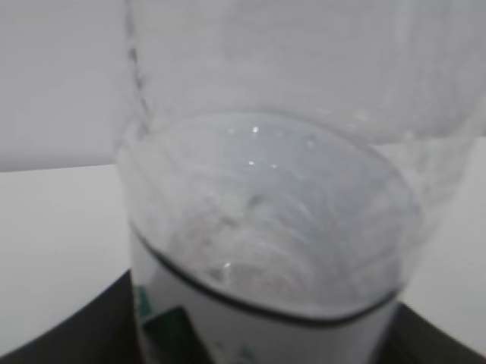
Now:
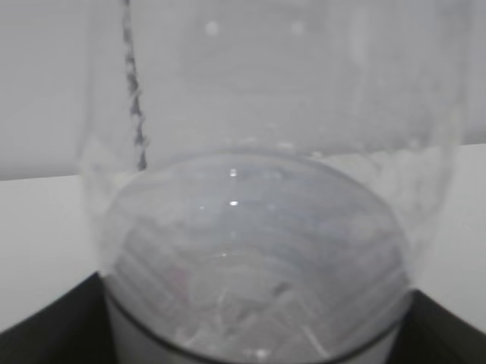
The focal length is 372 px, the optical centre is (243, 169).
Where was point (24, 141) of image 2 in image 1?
[24, 135]
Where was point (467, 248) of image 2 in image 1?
[460, 243]
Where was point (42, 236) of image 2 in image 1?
[43, 231]
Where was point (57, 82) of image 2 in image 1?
[56, 77]
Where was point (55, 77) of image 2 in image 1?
[54, 72]
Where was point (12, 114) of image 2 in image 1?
[12, 108]
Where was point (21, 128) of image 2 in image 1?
[21, 123]
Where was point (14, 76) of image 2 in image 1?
[13, 71]
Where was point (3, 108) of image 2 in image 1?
[3, 103]
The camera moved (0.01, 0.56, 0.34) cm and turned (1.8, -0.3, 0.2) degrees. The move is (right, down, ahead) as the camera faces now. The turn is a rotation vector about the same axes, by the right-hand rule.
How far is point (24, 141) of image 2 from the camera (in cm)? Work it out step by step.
Match in image 1: (24, 135)
Lens distortion: small
Without the rotation = (24, 135) rotated by (-1.8, 0.3, -0.2) degrees = (27, 148)
Shift in y = 148 - 141 = 7 px, too small to triangulate
Depth: about 30.8 cm
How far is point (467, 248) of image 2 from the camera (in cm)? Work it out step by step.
Match in image 1: (460, 243)
Lens distortion: small
Without the rotation = (460, 243) rotated by (-1.8, 0.3, -0.2) degrees = (464, 255)
Shift in y = 255 - 248 = 7 px, too small to triangulate
Depth: about 25.6 cm
